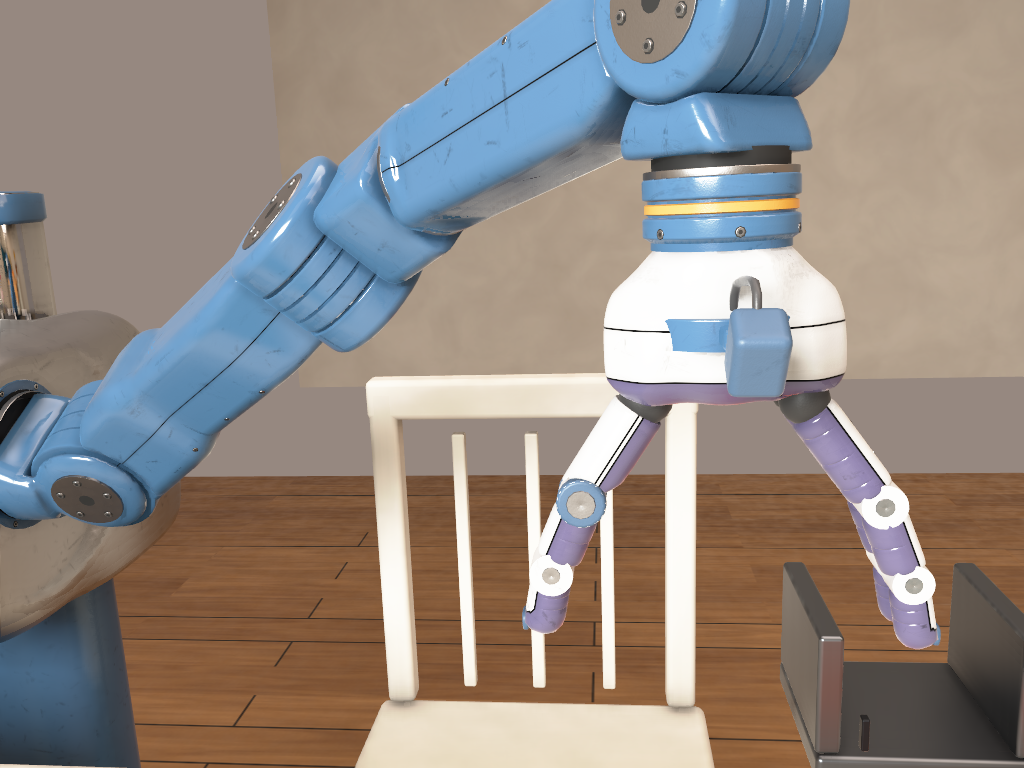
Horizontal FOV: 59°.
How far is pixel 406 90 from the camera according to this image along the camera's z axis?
5.195 meters

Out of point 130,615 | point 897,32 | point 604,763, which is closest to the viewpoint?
point 604,763

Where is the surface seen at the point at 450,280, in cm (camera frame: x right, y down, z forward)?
(-36.4, -61.3, 539.7)

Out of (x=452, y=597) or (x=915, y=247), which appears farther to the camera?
(x=915, y=247)

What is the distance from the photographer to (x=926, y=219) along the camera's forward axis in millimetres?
5060

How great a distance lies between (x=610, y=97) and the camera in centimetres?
35.5

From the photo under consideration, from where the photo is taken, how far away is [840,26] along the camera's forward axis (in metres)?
0.330

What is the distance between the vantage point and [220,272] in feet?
2.084

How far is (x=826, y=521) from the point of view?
10.120 feet

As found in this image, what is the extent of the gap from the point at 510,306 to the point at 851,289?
1.953 m

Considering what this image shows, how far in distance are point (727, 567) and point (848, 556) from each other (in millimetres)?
386

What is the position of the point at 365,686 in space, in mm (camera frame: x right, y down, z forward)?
(-346, 714, 2150)

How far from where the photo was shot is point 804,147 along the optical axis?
34.0cm

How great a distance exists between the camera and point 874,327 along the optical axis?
5.210 meters

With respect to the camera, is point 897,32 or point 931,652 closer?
point 931,652

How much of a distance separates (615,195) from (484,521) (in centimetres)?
262.5

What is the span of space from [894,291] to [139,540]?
497.1 centimetres

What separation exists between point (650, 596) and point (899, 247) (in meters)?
3.388

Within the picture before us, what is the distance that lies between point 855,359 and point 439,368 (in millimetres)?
2436

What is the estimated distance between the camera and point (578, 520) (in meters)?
0.372

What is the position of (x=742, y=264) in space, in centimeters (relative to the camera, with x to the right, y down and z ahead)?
(8.3, -4.3, 32.9)

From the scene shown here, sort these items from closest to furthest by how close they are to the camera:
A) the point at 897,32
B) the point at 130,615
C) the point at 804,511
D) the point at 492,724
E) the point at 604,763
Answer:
the point at 604,763 → the point at 492,724 → the point at 130,615 → the point at 804,511 → the point at 897,32

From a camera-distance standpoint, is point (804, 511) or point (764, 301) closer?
point (764, 301)
